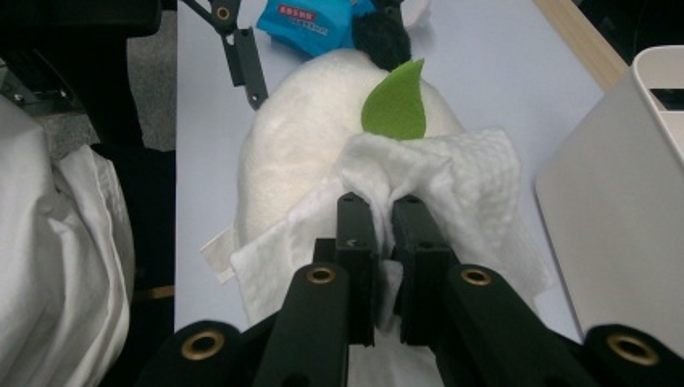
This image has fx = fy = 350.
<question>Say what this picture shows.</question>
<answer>A black two-fingered gripper holds a white cloth against a round, white plush object with a green leaf shape on it.</answer>
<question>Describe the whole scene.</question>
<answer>A black gripper pinches a white textured cloth over a rounded white plush object on a pale tabletop. A blue packet and a dark fuzzy item sit at the far end, and a white container stands on the right. White fabric hangs at the left, beside the table.</answer>
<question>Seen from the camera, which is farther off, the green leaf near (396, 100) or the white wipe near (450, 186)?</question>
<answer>the green leaf</answer>
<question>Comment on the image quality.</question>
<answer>Slightly soft and grainy</answer>
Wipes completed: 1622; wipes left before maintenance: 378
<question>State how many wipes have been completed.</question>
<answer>1622 wipes</answer>
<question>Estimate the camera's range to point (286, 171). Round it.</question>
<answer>~0.13 m</answer>
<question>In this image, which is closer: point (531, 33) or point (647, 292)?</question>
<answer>point (647, 292)</answer>
